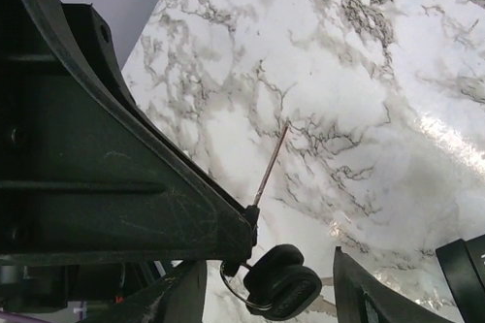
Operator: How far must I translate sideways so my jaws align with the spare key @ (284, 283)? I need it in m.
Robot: 0.006 meters right
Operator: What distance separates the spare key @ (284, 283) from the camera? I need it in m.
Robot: 0.134 meters
